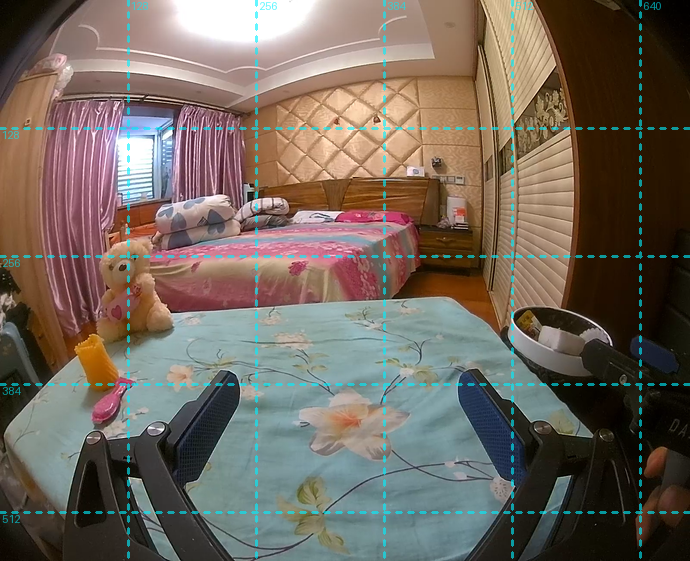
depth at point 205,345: 0.41 m
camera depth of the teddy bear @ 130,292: 0.43 m
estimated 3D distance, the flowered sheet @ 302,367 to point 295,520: 0.22 m
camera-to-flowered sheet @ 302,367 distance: 0.36 m
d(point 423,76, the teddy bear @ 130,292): 3.03 m
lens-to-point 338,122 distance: 2.46 m
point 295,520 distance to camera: 0.15 m
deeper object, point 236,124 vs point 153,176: Point 236,124
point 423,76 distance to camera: 2.04 m
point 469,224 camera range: 2.28 m
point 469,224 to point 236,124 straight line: 2.88 m
